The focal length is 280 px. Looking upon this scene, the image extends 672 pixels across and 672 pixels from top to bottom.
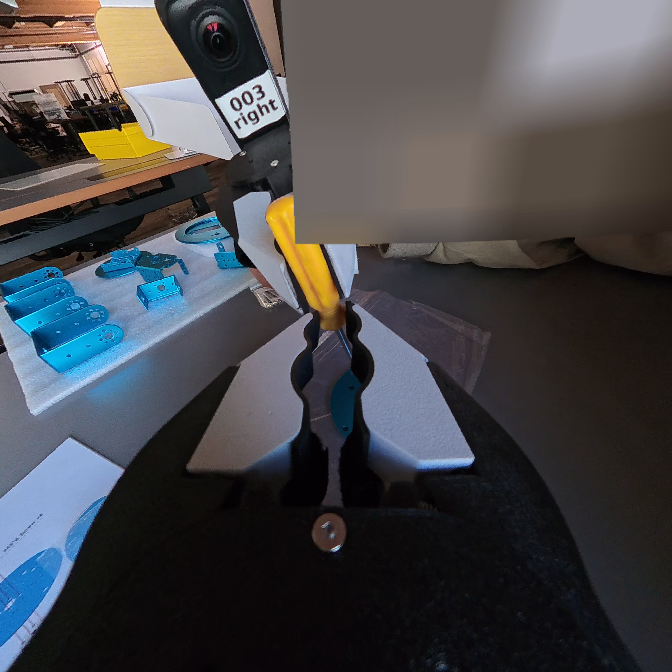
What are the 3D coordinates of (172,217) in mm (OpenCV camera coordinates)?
(-955, -695, 1649)

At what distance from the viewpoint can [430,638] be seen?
39mm

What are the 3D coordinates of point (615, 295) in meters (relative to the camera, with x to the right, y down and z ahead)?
(0.273, -0.040, 0.276)

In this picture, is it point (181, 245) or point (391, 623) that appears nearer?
point (391, 623)

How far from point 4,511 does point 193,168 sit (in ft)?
4.054

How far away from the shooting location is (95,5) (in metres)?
4.989

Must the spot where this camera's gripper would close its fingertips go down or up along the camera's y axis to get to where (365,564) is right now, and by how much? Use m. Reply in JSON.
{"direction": "down", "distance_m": 0.052}

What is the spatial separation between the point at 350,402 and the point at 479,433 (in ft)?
0.486

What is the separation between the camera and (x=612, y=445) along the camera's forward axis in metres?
0.178

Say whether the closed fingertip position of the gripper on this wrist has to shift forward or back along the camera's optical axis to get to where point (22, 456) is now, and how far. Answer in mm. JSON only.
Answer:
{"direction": "forward", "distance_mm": 64}

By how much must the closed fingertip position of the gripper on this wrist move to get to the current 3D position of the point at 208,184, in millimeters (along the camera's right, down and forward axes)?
(-525, -611, 1010)

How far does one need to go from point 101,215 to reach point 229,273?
93.6 cm

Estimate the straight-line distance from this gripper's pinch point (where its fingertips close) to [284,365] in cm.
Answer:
6.5

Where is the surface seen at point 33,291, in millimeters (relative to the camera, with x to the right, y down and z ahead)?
(-389, -57, 363)

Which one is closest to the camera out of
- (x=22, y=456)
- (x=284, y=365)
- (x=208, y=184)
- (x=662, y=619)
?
(x=284, y=365)

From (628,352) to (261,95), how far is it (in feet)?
1.095

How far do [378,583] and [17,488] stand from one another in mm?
285

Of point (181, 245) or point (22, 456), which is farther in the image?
point (181, 245)

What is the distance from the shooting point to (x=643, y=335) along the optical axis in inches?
9.33

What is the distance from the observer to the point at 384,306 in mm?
302

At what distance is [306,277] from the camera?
129 millimetres

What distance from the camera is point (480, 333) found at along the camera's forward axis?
25.9 centimetres

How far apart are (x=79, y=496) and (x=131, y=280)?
0.984 ft

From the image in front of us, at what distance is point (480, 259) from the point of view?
32.0cm

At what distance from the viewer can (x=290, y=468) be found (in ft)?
0.233

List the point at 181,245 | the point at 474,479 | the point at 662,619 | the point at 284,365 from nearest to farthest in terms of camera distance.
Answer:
1. the point at 474,479
2. the point at 284,365
3. the point at 662,619
4. the point at 181,245

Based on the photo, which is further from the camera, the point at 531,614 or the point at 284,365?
the point at 284,365
